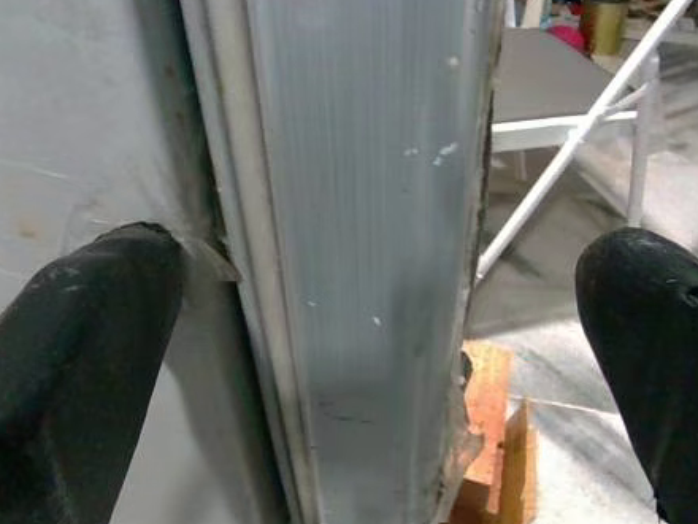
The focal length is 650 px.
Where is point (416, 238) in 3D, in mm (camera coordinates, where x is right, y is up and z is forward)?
(10, 3, 95)

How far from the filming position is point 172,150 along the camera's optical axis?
3.49 inches

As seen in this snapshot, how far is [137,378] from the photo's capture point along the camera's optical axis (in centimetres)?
8.5

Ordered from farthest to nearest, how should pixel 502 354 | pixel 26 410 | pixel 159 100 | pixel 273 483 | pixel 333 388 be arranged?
1. pixel 502 354
2. pixel 273 483
3. pixel 333 388
4. pixel 159 100
5. pixel 26 410

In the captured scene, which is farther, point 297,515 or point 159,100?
point 297,515

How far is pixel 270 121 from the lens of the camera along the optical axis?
8.0 centimetres

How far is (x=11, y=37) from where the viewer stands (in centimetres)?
8.0

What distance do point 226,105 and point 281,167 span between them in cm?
1.1

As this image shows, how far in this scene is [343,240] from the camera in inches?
3.68

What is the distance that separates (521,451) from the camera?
0.95 m

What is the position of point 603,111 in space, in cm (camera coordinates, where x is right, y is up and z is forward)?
(36.1, 21.3, 90.8)

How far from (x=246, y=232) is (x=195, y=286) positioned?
16mm

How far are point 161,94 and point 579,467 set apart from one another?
101.2 centimetres

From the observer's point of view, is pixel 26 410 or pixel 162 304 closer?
pixel 26 410

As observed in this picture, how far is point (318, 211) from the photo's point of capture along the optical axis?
90 millimetres

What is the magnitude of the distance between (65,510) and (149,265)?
0.03m

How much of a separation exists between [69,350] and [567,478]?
1005 mm

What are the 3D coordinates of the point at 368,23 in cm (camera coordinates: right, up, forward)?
(0.2, 2.7, 7.3)

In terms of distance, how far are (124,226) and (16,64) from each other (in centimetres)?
2.7

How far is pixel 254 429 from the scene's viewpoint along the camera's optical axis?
133 millimetres

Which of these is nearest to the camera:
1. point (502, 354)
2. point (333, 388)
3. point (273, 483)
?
point (333, 388)

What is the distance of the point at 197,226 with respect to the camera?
0.10 m

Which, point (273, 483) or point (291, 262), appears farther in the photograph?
point (273, 483)
